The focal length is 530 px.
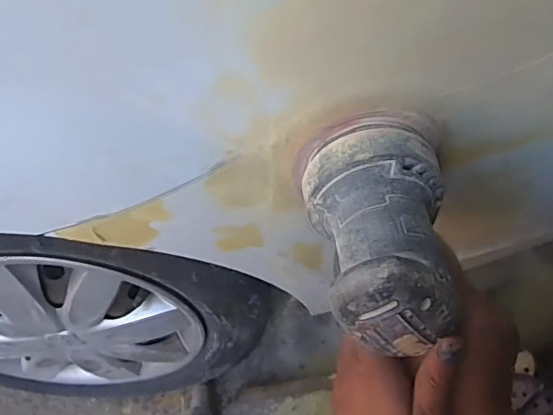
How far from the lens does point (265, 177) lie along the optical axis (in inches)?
18.54

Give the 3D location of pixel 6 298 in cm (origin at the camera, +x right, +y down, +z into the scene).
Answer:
(-33.5, 11.3, 65.8)

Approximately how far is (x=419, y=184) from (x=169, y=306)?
424 millimetres

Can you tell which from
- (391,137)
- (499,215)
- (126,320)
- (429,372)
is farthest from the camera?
(126,320)

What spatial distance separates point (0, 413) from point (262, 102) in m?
0.86

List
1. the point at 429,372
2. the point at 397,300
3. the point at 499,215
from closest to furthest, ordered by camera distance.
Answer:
the point at 397,300 < the point at 429,372 < the point at 499,215

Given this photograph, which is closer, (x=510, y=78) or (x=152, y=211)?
(x=510, y=78)

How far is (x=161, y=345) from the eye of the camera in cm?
78.8

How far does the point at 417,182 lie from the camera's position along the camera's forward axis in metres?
0.40

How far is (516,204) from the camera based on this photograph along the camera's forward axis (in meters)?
0.58

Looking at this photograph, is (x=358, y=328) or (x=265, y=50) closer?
(x=358, y=328)

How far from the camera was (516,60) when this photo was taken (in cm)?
40.1

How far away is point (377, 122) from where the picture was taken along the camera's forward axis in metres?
0.41

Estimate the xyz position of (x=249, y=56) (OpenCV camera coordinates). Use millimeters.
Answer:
(-19, -107, 380)

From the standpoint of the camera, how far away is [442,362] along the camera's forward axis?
353 mm

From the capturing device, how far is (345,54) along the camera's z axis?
37.7cm

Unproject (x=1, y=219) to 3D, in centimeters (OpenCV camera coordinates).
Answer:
(-23.1, 1.0, 44.9)

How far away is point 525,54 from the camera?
400 millimetres

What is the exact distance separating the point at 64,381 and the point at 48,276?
32.2 centimetres

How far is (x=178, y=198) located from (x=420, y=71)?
0.735 feet

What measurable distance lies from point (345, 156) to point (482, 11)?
134mm

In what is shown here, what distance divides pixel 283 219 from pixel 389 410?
20.8 centimetres

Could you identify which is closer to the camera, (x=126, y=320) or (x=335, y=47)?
(x=335, y=47)
